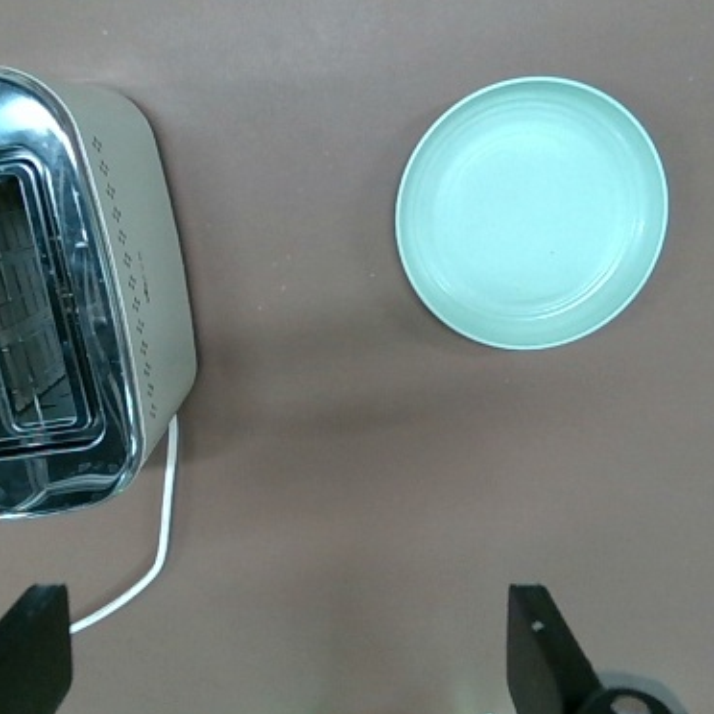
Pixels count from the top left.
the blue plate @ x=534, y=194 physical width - 198 millimetres
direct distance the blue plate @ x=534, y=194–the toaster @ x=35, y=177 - 350 millimetres
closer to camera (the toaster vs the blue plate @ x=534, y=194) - The toaster
